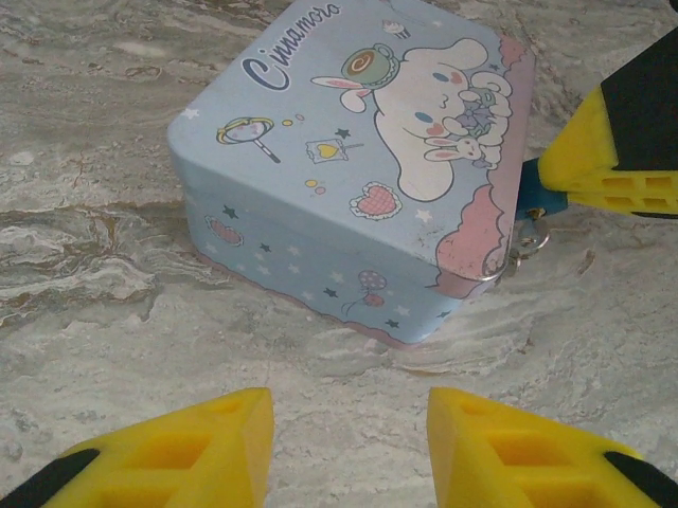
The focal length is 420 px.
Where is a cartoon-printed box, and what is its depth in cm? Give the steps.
Position in the image: (350, 158)
Edge pixels: (210, 85), (513, 220)
Size in pixels = sqrt((513 - 210)^2 + (220 - 85)^2) = 332 px
True size: about 12.7 cm
Distance from the camera = focal length * true size / size in pixels = 420 * 12.7 / 332 = 16.1 cm
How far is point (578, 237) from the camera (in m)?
0.27
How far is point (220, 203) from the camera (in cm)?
15.4
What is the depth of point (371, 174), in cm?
15.3
